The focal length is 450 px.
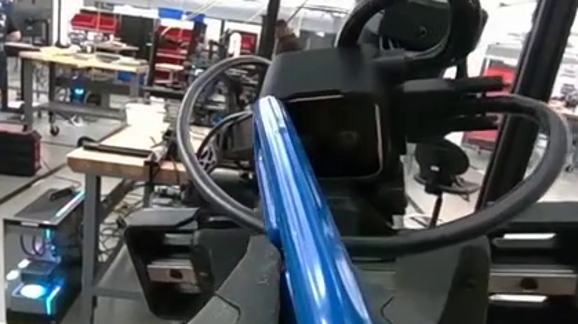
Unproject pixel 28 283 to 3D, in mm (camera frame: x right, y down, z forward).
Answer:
(-1199, 557, 1934)

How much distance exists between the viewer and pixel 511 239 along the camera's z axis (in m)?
0.176

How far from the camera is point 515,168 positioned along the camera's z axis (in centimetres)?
58.0

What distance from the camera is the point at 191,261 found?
0.179 m

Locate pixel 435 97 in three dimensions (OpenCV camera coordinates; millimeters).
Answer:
(59, -26, 189)

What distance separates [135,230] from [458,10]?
16.5 cm

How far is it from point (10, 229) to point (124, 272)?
62.6cm

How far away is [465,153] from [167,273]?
3.539 meters

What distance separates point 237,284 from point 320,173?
0.113 m

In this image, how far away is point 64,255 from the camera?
6.587ft

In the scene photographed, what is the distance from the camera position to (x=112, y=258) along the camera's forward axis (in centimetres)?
235.3

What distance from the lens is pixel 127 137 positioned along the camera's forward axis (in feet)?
7.020

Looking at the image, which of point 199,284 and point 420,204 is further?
point 420,204

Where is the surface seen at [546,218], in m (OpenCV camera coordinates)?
(0.095, 0.021, 0.170)

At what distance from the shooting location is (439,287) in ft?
0.474

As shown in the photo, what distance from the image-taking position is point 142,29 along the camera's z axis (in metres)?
4.836

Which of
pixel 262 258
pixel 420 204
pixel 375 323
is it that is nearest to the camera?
pixel 375 323

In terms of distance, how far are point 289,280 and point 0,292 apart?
8.622 ft

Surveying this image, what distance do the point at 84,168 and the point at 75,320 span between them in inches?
30.81

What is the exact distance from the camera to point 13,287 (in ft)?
6.276

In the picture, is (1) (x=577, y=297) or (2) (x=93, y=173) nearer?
(1) (x=577, y=297)

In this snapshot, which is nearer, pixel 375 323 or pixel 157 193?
pixel 375 323

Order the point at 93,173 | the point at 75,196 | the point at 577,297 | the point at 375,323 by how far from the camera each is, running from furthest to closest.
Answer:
the point at 75,196 > the point at 93,173 > the point at 577,297 > the point at 375,323
